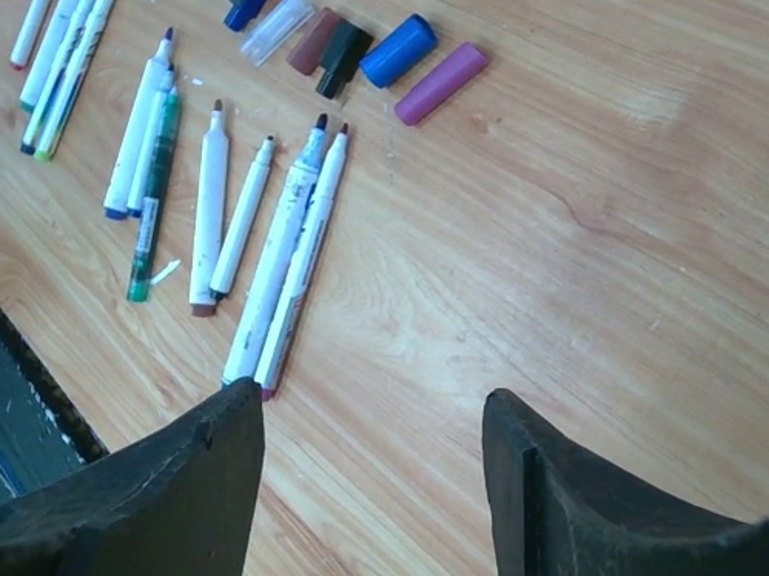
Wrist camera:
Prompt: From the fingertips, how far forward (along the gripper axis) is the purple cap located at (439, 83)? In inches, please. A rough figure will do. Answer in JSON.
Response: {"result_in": 6}

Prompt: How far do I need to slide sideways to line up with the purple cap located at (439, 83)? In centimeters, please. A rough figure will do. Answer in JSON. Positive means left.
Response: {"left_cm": -2}

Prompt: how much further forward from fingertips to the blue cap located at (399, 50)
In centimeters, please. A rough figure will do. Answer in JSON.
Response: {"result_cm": 18}

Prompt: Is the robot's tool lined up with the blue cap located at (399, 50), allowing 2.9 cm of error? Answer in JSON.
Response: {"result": true}

